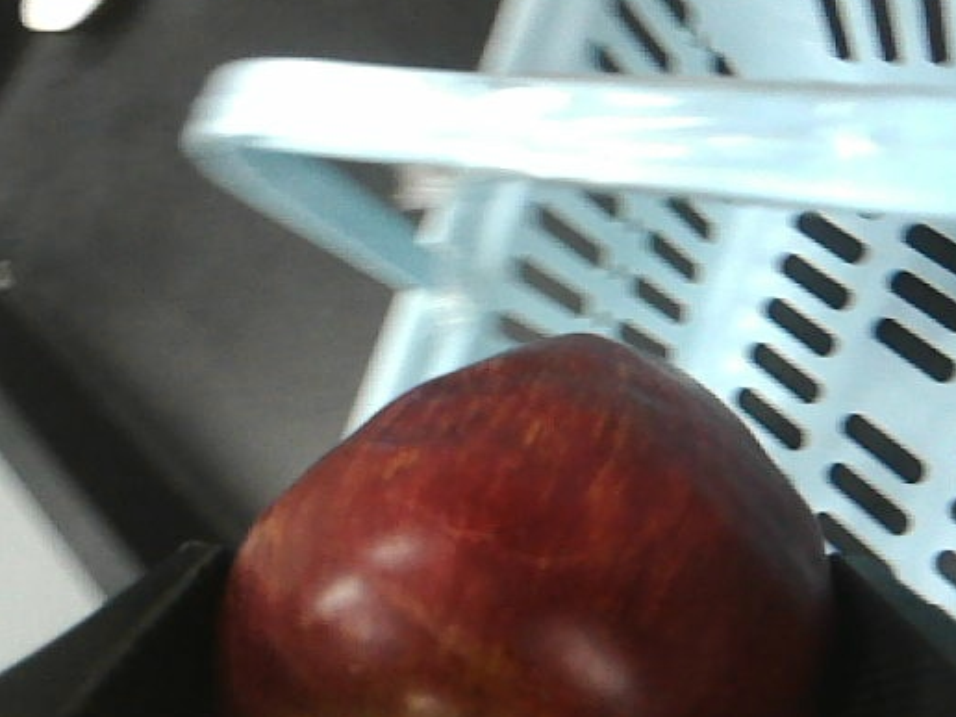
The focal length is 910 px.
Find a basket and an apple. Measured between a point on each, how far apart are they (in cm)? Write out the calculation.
Basket: pixel (832, 193), depth ≈ 12.0 cm
Apple: pixel (527, 621), depth ≈ 8.4 cm
Gap in the image plane ≈ 6.1 cm
Depth gap = 12.0 − 8.4 = 3.6 cm
Total distance = √(gap in the image plane² + depth gap²) = √(6.1² + 3.6²) = 7.1 cm
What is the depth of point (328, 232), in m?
0.206
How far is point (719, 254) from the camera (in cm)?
34.2
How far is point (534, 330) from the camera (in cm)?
24.5
